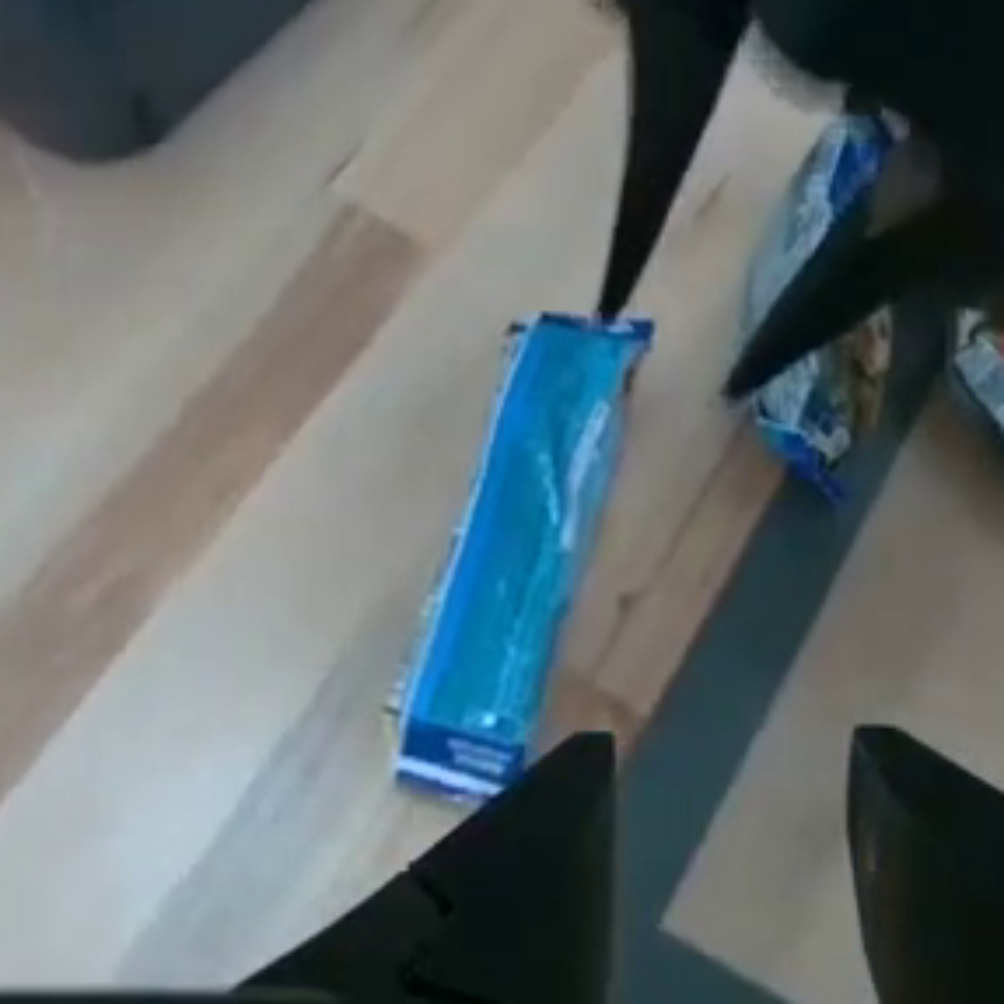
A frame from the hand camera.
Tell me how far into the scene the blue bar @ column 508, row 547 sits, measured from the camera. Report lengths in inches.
Around 10.8 inches.

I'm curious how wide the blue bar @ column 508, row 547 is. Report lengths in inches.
Around 1.3 inches.

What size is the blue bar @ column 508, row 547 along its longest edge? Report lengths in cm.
Around 12.8 centimetres.

